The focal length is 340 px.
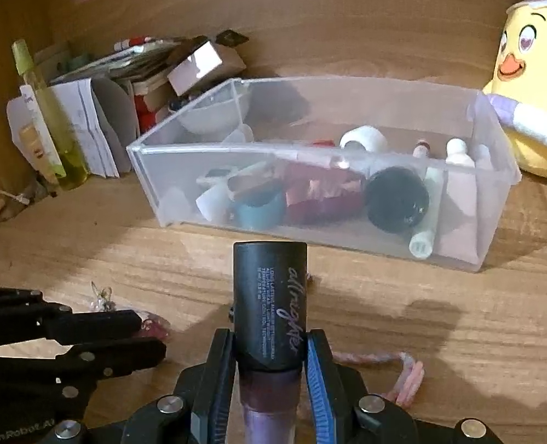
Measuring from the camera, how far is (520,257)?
18.8 cm

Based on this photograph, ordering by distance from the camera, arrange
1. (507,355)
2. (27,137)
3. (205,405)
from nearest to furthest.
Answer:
(205,405)
(507,355)
(27,137)

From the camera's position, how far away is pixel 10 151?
1.349ft

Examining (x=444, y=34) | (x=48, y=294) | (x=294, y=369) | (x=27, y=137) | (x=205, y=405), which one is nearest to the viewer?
(x=205, y=405)

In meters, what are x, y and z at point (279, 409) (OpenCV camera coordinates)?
(0.002, 0.064, 0.102)

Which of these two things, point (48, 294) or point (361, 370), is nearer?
point (361, 370)

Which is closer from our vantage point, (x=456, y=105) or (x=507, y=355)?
(x=507, y=355)

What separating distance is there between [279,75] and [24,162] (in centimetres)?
42.4

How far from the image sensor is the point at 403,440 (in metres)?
0.059

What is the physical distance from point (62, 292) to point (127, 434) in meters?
0.226

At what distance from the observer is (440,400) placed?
0.428ft

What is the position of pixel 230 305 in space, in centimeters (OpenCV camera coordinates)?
(-2.7, 5.1, 20.1)

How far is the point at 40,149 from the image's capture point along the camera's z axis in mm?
375

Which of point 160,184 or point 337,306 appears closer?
point 337,306

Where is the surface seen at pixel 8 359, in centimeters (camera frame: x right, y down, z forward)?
(-11.3, 5.5, 10.1)

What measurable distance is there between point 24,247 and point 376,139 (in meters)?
0.379

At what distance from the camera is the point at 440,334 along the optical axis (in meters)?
0.159

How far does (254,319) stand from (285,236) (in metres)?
0.137

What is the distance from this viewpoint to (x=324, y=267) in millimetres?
214

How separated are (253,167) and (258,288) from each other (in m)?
0.114

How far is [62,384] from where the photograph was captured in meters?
0.107

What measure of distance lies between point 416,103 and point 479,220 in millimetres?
161

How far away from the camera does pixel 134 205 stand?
32.3 centimetres
